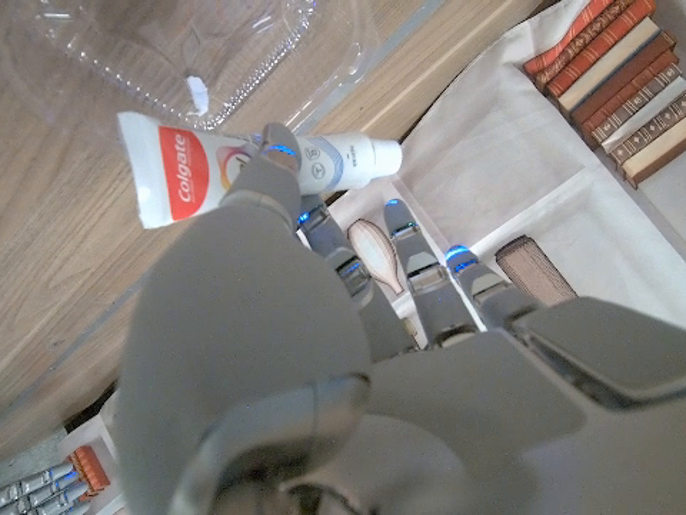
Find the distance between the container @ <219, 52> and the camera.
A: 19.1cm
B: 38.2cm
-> A
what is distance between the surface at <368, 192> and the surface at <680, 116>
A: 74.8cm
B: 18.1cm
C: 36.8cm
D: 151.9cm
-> C
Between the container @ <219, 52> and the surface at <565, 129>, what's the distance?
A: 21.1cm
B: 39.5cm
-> B
